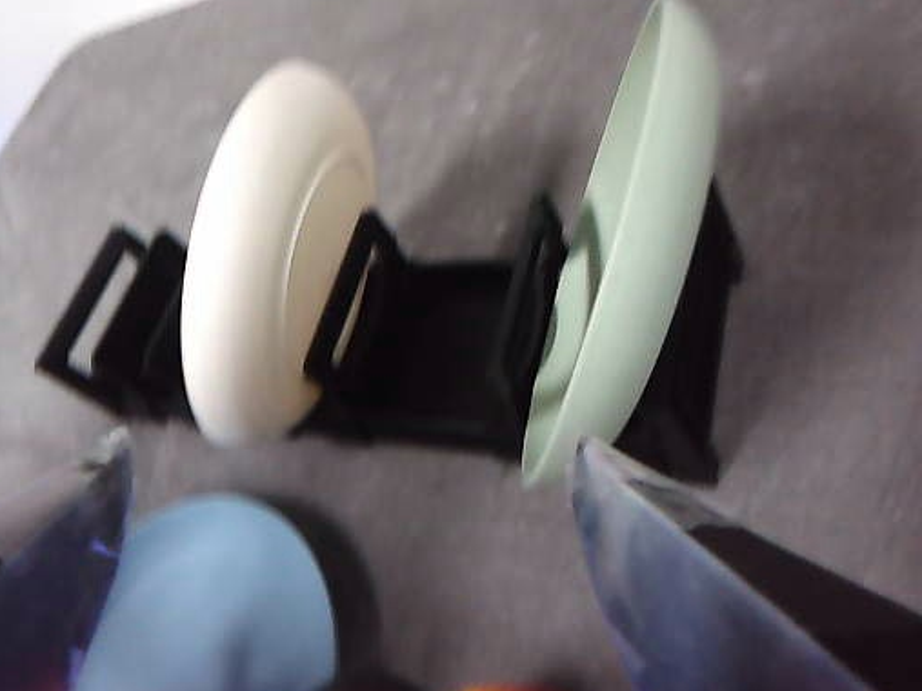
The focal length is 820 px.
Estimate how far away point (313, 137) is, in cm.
37.0
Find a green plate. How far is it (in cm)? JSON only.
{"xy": [633, 233], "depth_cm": 23.6}
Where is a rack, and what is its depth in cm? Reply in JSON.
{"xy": [433, 351], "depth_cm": 46.7}
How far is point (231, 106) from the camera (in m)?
0.76
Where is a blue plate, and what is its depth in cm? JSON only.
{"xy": [215, 640], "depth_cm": 43.2}
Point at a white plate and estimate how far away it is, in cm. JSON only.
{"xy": [268, 259], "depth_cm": 34.6}
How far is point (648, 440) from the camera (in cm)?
34.3
